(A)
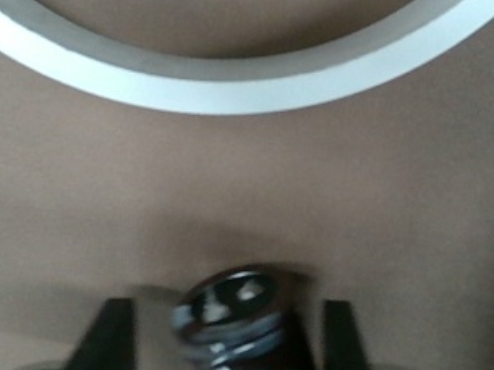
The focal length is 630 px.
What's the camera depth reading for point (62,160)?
Around 0.154 m
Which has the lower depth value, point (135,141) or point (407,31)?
Point (407,31)
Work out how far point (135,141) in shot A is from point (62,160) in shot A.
Around 0.019 m
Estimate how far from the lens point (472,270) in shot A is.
Around 0.164 m
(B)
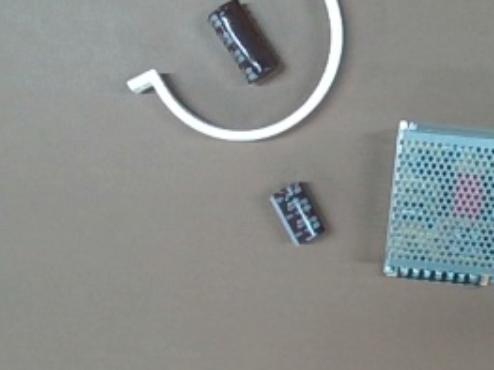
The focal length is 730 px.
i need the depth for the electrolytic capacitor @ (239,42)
Around 0.590 m
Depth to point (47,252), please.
Around 0.665 m
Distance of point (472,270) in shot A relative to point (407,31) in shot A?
Around 0.072 m
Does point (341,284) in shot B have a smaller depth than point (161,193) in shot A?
Nope
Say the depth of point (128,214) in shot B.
Around 0.649 m
